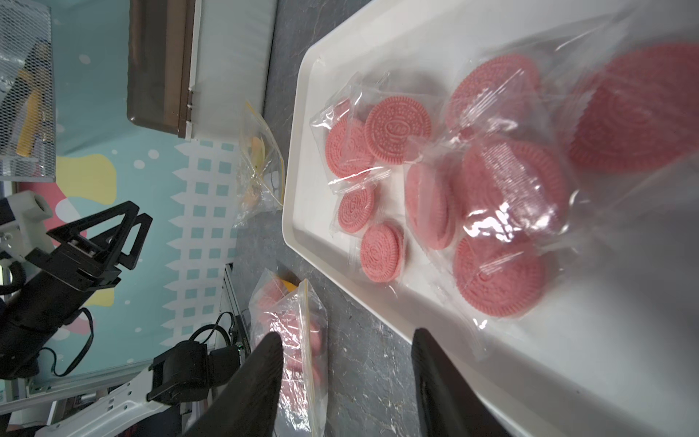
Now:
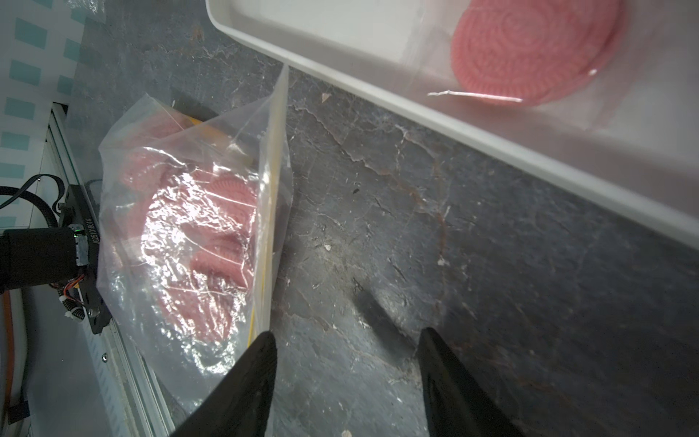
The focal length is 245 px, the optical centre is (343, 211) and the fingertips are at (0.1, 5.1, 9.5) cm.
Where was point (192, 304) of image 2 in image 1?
[287, 388]
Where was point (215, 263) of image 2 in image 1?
[294, 364]
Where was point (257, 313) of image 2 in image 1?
[313, 391]
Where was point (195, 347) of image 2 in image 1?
[291, 413]
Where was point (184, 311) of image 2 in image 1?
[284, 392]
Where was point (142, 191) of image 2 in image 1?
[266, 328]
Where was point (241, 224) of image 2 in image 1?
[300, 342]
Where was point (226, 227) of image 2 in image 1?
[296, 345]
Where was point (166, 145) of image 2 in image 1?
[273, 309]
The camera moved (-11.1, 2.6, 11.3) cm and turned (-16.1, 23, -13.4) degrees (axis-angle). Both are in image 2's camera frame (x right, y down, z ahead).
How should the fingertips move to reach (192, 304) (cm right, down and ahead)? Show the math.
Match in image 1: (287, 388)
Lens distortion: small
With the camera's turn undone = (287, 388) rotated by (16.1, -23, 13.4) degrees = (148, 295)
Parallax in x = 148 - 192 = -44 px
Pixels from centre = 148 - 343 = -195 px
Depth = (focal length * move right - pixels from centre * move ahead) / parallax = (245 * (-11.1) - (-195) * 11.3) / (-44) = (-2719.5 - (-2203.5)) / (-44) = -516 / (-44) = 11.7 cm
Right of the camera ~ -7.2 cm
Down from the camera ~ 4.2 cm
Offset = (right, down, depth) - fingertips = (-7.2, 4.2, 11.7) - (0.1, 5.1, 9.5) = (-7.3, -0.9, 2.2) cm
If I closed now, would that point be between the fingertips? no
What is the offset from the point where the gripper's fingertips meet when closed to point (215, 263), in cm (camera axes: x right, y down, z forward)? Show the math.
Match in image 1: (294, 364)
Lens distortion: small
With the camera's turn undone = (294, 364) rotated by (16.1, -23, 13.4) degrees = (160, 273)
Parallax in x = 160 - 215 = -55 px
Pixels from centre = 160 - 343 = -183 px
Depth = (focal length * move right - pixels from centre * move ahead) / parallax = (245 * (-11.1) - (-183) * 11.3) / (-55) = (-2719.5 - (-2067.9)) / (-55) = -651.6 / (-55) = 11.8 cm
Right of the camera ~ -6.1 cm
Down from the camera ~ 2.3 cm
Offset = (right, down, depth) - fingertips = (-6.1, 2.3, 11.8) - (0.1, 5.1, 9.5) = (-6.2, -2.8, 2.3) cm
If I closed now, would that point be between the fingertips? no
